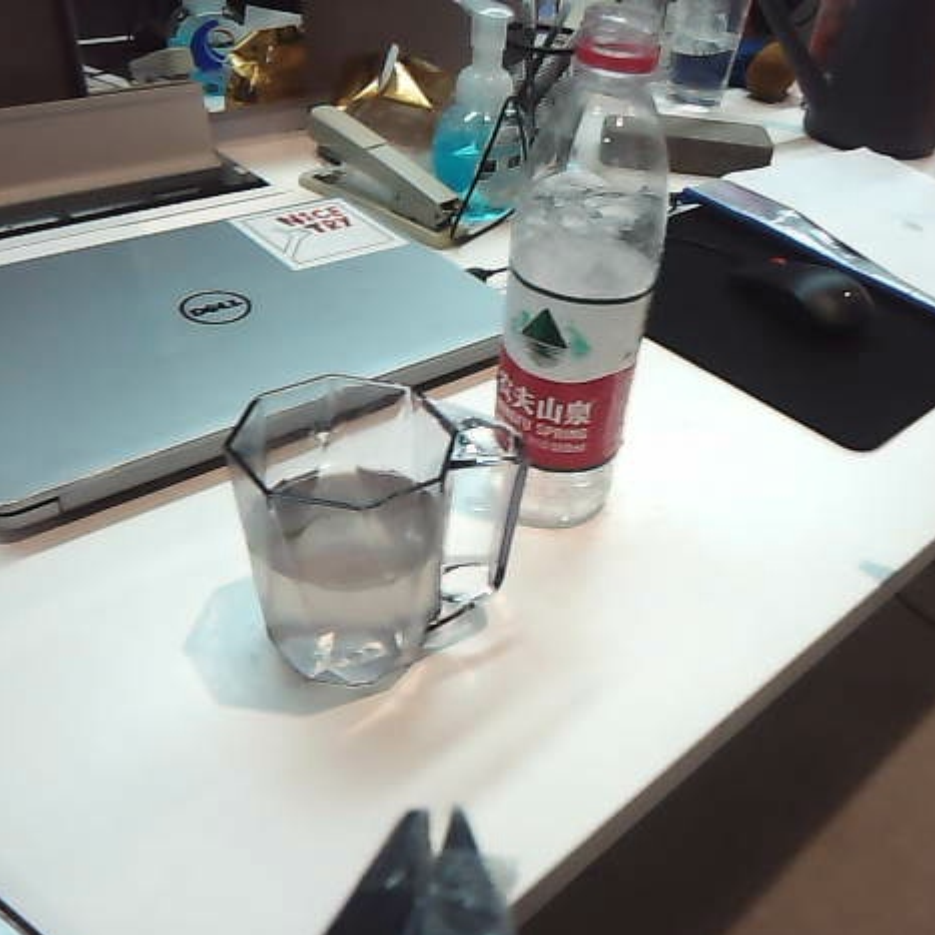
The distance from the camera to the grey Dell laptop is 497 mm.
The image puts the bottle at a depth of 370 mm.
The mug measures 103 mm across.
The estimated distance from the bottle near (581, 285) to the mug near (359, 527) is 141 mm.
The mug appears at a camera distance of 300 mm.
